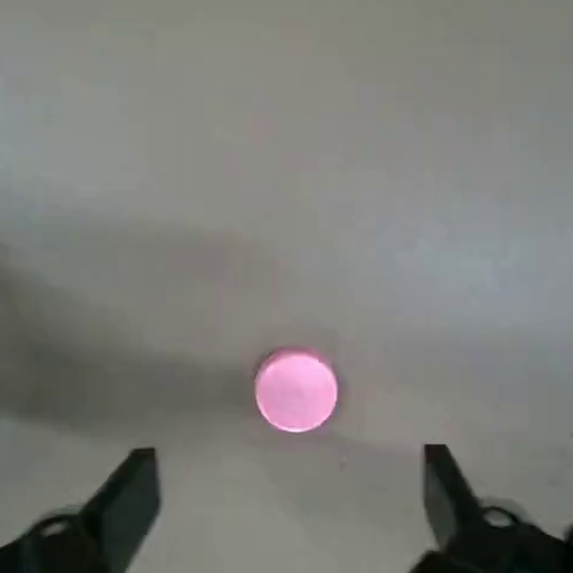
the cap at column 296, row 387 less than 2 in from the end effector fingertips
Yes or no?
no
